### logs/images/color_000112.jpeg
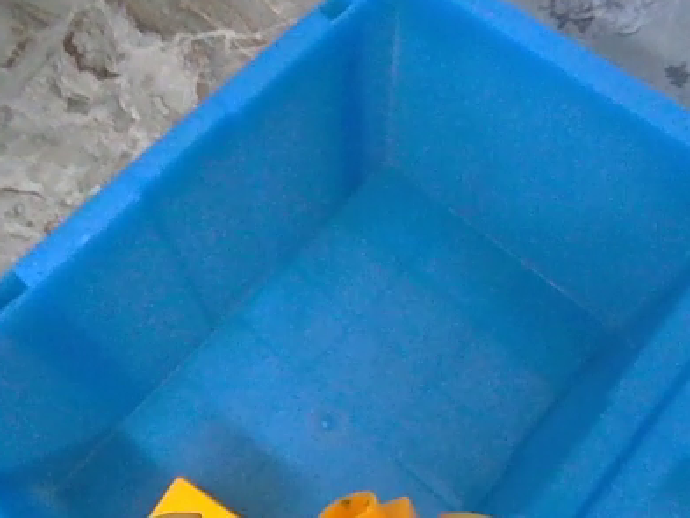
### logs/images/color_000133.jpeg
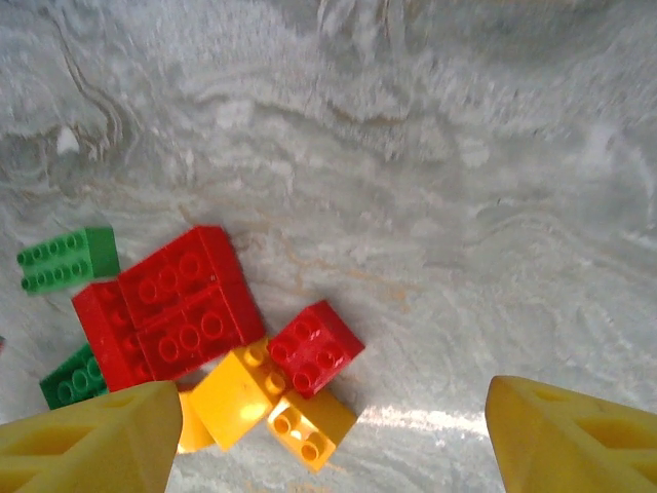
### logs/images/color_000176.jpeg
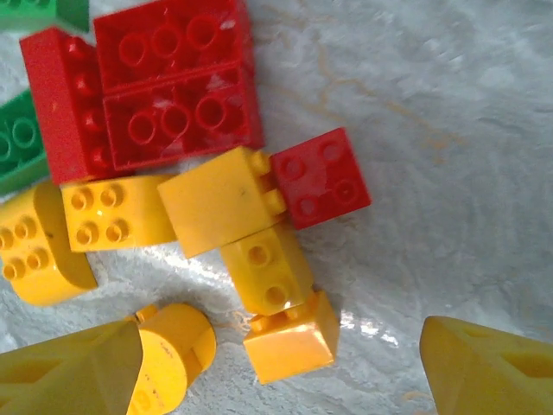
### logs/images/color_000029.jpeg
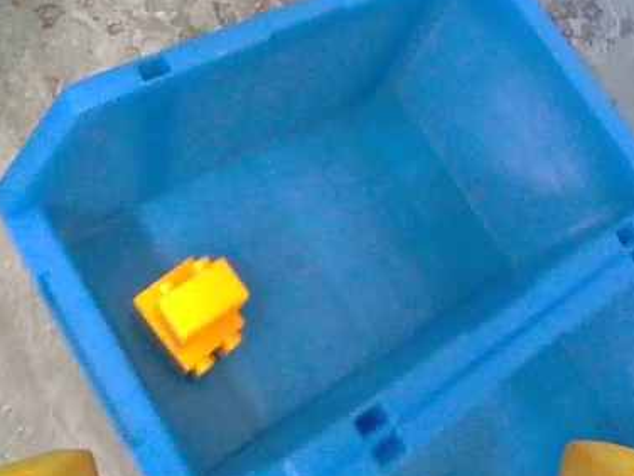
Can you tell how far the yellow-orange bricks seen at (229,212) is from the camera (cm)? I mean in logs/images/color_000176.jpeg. 12.6 cm
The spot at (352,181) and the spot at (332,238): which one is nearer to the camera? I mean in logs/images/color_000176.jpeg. the spot at (352,181)
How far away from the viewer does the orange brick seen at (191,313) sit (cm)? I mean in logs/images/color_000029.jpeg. 25.3 cm
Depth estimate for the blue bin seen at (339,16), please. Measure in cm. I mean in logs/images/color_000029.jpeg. 26.8 cm
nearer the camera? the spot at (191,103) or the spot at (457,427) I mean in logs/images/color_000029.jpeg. the spot at (191,103)
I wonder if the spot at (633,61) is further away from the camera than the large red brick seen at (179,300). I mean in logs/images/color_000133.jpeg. no
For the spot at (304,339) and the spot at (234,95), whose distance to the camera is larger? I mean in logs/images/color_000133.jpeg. the spot at (234,95)
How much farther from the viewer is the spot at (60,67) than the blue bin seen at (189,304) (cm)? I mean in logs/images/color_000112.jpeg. 10.3 cm
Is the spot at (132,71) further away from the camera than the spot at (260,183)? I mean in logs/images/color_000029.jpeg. no
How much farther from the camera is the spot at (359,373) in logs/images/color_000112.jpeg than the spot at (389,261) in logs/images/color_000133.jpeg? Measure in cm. 9.8 cm
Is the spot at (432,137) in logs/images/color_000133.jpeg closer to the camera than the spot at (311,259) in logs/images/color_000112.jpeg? yes
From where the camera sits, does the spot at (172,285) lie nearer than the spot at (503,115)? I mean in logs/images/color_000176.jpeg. no
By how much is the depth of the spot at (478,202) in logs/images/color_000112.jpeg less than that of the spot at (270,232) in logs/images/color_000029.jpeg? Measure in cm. 4.8 cm
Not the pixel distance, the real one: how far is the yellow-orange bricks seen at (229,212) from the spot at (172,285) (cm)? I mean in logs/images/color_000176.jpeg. 6.9 cm
